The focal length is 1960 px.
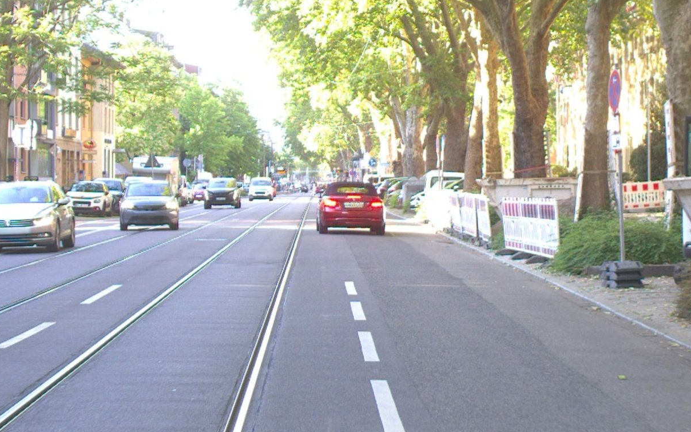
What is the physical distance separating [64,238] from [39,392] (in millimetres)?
26755

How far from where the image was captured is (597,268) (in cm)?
2938

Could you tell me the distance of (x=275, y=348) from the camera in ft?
55.4

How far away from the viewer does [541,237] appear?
1446 inches

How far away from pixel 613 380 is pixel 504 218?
90.3 feet

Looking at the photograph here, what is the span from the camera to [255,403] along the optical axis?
1329 centimetres

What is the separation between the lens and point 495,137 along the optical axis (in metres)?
74.3

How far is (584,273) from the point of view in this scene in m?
29.7

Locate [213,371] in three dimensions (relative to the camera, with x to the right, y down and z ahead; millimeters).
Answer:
(-1007, 1176, 14941)

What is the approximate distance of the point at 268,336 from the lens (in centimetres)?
1823

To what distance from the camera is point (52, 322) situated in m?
19.6

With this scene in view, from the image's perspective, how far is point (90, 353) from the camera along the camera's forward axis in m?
16.5

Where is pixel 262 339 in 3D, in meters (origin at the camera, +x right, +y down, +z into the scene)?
(-0.75, 1.12, 17.79)

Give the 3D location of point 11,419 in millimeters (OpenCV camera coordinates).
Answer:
(-2041, 1235, 11959)
